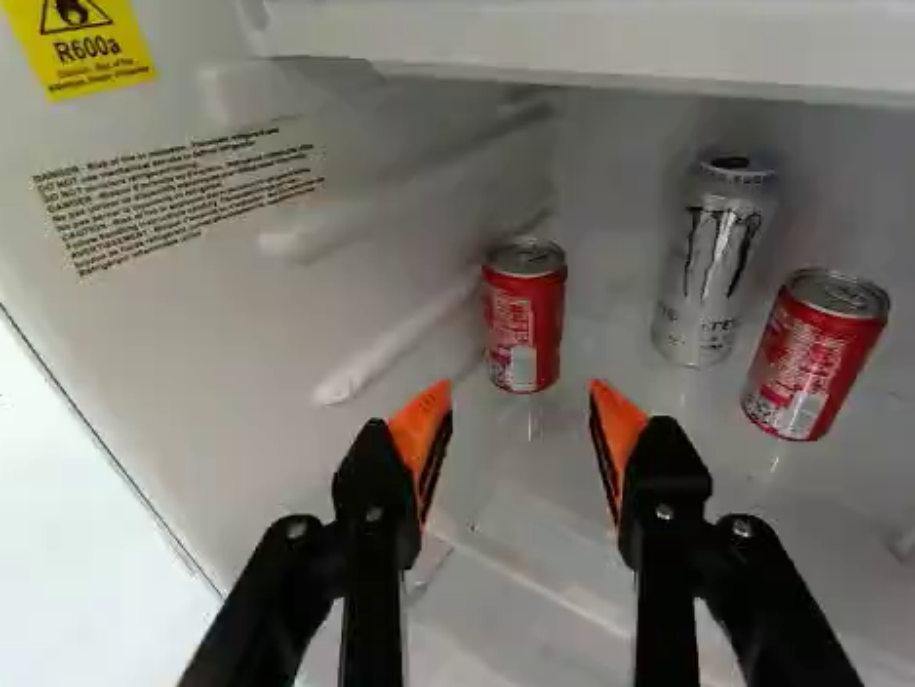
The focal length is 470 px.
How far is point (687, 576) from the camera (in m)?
0.110
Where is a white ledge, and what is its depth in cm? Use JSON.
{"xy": [713, 34], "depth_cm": 9.9}
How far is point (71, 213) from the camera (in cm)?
13.1
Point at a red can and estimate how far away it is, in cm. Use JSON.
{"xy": [521, 319], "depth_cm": 30.4}
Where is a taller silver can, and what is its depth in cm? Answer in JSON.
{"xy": [713, 264], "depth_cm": 31.3}
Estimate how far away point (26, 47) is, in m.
0.112
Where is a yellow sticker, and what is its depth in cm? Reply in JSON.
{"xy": [71, 24], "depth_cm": 11.8}
